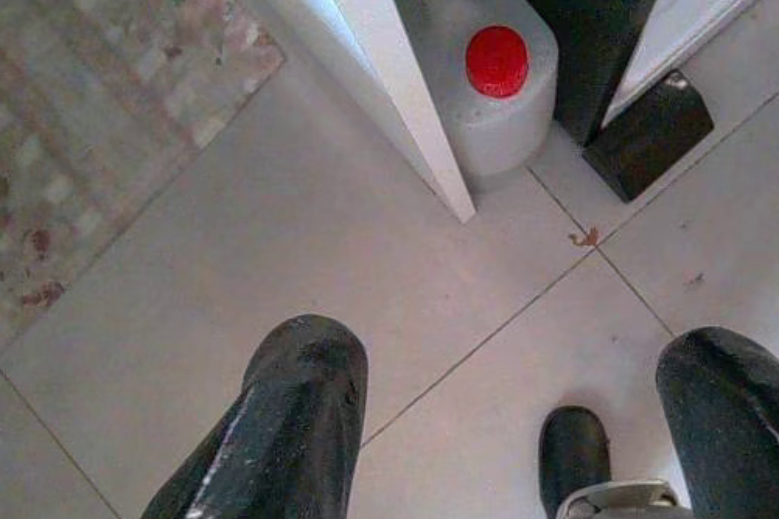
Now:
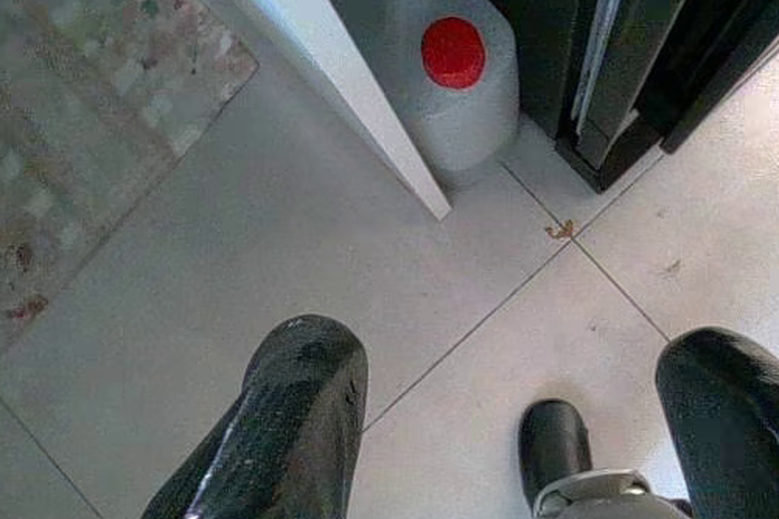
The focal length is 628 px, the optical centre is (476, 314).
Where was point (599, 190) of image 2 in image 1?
[625, 199]
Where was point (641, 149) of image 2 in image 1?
[668, 162]
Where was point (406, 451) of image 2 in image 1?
[422, 453]
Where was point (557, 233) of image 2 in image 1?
[581, 241]
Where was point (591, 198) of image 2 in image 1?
[617, 207]
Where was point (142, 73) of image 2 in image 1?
[166, 61]
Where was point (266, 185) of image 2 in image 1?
[289, 181]
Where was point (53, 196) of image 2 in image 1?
[72, 183]
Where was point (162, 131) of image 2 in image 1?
[185, 121]
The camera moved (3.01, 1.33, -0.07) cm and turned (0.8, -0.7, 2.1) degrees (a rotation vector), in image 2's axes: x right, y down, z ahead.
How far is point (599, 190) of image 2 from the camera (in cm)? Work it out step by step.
Same point in image 1: (625, 199)
Lens distortion: small
With the camera's turn undone = (625, 199) rotated by (-0.8, 0.7, -2.1) degrees = (629, 202)
Shift in x = 629 - 599 = 30 px
Pixels from centre = 629 - 476 = 153 px
Depth = (focal length * move right - pixels from centre * move ahead) / shift = (628 * 3.01 - 153 * (-0.07)) / 30 = (1890.28 - (-10.71)) / 30 = 1900.99 / 30 = 63.4 cm
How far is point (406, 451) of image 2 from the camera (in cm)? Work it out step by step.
Same point in image 1: (422, 453)
Lens distortion: small
With the camera's turn undone = (422, 453) rotated by (-0.8, 0.7, -2.1) degrees = (435, 464)
Shift in x = 435 - 406 = 29 px
Pixels from centre = 435 - 476 = -41 px
Depth = (focal length * move right - pixels from centre * move ahead) / shift = (628 * 3.01 - (-41) * (-0.07)) / 29 = (1890.28 - 2.87) / 29 = 1887.41 / 29 = 65.1 cm
